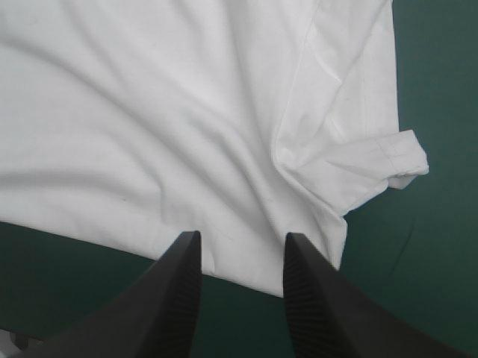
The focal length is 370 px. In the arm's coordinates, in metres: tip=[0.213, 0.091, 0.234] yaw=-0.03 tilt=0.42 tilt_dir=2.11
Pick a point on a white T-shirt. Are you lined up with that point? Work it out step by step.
White T-shirt: at (234, 121)
Going straight down, the gripper lands at: (282, 210)
Gap right in the image ≈ -0.040 m
Gap up in the image ≈ 0.061 m
Image right, in the arm's axes = (cos(yaw), sin(yaw)) = (cos(-0.03), sin(-0.03)) = (1.000, -0.030)
Image up, in the arm's axes = (-sin(yaw), cos(yaw)) = (0.030, 1.000)
Move = gap right × image right + gap up × image up = -0.040 × (1.000, -0.030) + 0.061 × (0.030, 1.000) = (-0.038, 0.062) m
Goal = tip + move = (0.213, 0.091) + (-0.038, 0.062) = (0.175, 0.153) m
Length of the move = √((-0.038)² + 0.062²) = 0.073 m
Lined up (within 0.02 m)? 0.073 ≥ 0.02, so no
